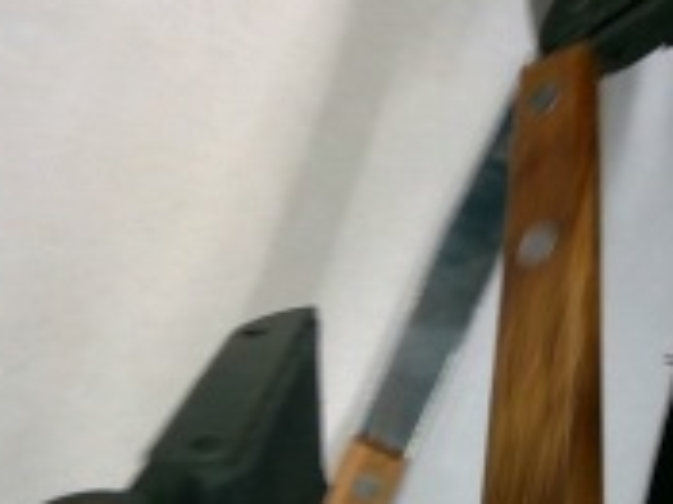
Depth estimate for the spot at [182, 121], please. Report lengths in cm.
Looking through the camera, the spot at [182, 121] is about 20.5 cm away.
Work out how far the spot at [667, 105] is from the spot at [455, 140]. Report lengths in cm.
The actual distance between the spot at [667, 105] and the spot at [455, 140] is close to 5.9 cm.
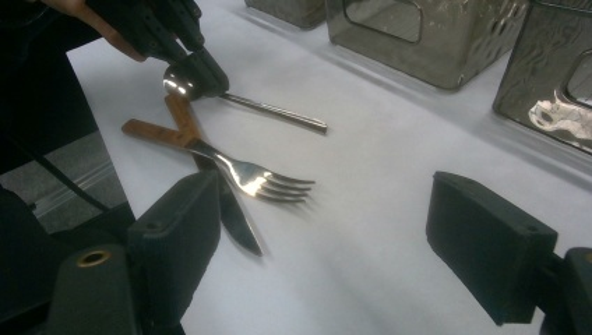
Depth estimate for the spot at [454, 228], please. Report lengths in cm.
Looking through the camera, the spot at [454, 228] is about 8.5 cm away.
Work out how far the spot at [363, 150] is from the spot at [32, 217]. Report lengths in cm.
The actual distance between the spot at [363, 150] and the spot at [32, 217] is close to 29.0 cm.
